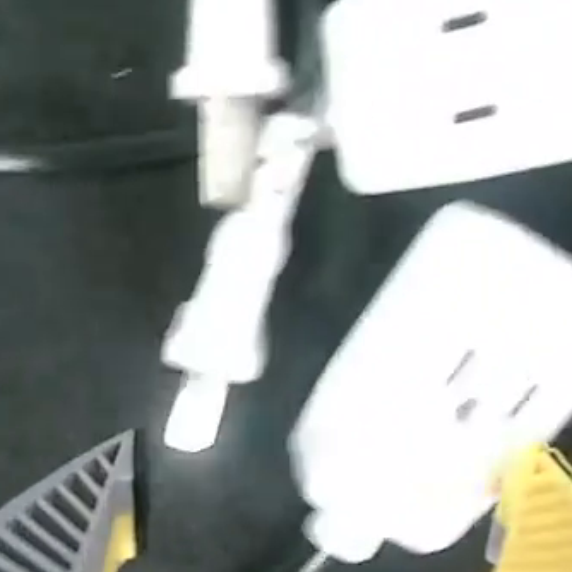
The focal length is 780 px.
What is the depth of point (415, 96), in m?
0.101
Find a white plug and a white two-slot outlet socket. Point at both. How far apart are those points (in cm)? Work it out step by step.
White plug: pixel (492, 333), depth ~ 10.6 cm
White two-slot outlet socket: pixel (518, 53), depth ~ 9.7 cm
Gap across the image ~ 3.5 cm
Depth gap = 10.6 - 9.7 = 0.9 cm
Distance = sqrt(gap across the image**2 + depth gap**2) = sqrt(3.5**2 + 0.9**2) = 3.6 cm
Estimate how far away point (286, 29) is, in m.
0.112
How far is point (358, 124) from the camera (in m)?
0.104
